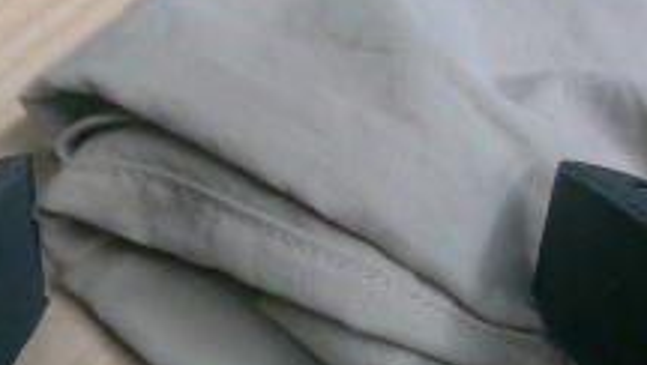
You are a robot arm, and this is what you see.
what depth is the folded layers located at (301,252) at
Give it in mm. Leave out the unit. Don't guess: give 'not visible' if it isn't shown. 86
